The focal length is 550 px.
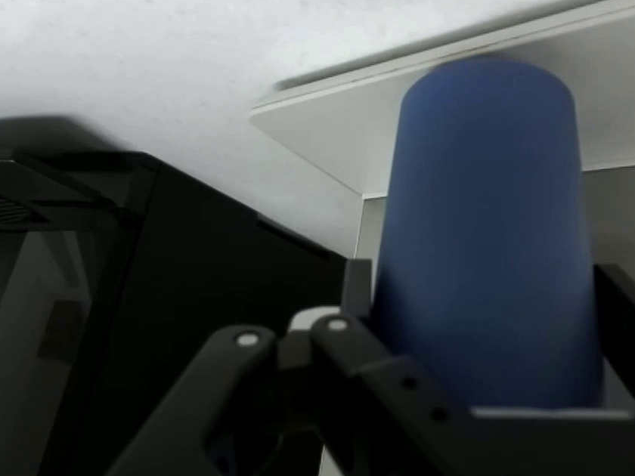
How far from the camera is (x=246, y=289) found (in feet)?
1.467

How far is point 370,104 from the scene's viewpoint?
22.9 cm

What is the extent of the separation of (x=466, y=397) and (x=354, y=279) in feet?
0.135

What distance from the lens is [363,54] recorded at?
23.3 centimetres

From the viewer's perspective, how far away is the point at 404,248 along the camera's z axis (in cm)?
15.3

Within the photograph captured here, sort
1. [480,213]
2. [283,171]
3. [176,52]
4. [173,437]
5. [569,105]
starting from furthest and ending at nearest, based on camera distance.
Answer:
[283,171], [176,52], [569,105], [480,213], [173,437]

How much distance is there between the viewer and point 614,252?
227 mm

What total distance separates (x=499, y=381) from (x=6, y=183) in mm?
339

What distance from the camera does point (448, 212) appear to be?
0.487ft

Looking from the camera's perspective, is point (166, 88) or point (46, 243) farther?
point (46, 243)

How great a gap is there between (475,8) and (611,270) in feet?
0.351

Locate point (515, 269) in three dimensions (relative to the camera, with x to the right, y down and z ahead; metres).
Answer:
(0.051, 0.008, 0.137)

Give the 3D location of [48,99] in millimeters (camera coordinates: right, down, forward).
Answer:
(-150, -79, 334)

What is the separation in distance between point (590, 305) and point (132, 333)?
11.78 inches

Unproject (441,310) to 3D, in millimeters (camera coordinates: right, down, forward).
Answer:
(31, 18, 138)

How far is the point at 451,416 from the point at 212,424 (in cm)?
3.8

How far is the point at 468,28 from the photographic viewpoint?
0.204m

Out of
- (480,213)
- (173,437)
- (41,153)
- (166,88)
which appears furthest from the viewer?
(41,153)

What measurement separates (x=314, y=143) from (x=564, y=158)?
13.8cm

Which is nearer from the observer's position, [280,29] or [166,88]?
[280,29]

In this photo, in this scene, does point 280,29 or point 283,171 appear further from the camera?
point 283,171

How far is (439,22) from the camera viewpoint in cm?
20.5

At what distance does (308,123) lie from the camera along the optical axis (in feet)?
0.830
